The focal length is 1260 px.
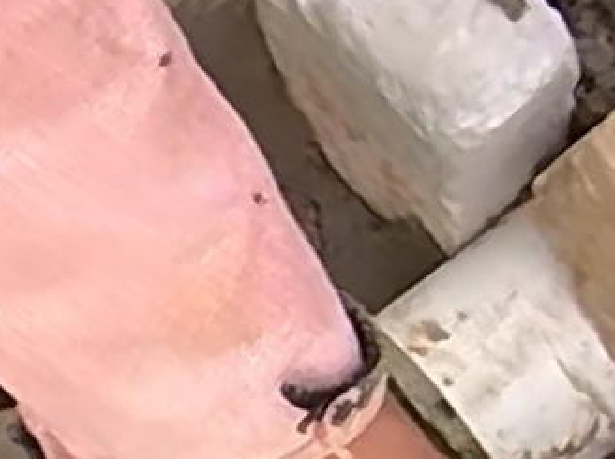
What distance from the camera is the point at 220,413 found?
28.5 cm

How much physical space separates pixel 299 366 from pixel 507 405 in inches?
9.85

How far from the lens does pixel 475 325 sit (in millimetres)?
534

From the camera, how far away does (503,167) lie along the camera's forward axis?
0.542 metres

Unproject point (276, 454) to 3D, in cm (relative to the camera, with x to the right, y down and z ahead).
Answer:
(-0.7, 5.3, 29.5)

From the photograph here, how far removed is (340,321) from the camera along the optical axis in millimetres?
301

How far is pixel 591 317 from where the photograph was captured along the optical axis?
0.517 m

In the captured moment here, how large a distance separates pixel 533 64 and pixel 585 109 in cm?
6.4

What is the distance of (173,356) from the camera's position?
275mm

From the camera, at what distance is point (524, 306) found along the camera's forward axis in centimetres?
53.2

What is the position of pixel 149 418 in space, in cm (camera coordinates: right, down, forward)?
(-3.5, 4.2, 28.5)

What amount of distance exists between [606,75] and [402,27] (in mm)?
106

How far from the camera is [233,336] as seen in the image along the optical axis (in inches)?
10.91

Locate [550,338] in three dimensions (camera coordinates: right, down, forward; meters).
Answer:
(0.103, 0.046, 0.528)

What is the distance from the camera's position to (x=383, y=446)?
12.53 inches
